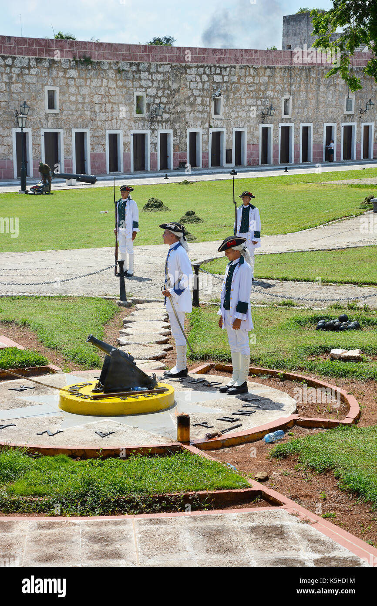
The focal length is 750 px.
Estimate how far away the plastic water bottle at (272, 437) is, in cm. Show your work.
Endpoints: (262, 440), (284, 433)
True size ≈ 20.4 cm
Size in the image = √((284 - 262)² + (440 - 433)²) = 23 px
Distance from the camera = focal length × true size / size in the image = 750 × 20.4 / 23 = 665.2 cm
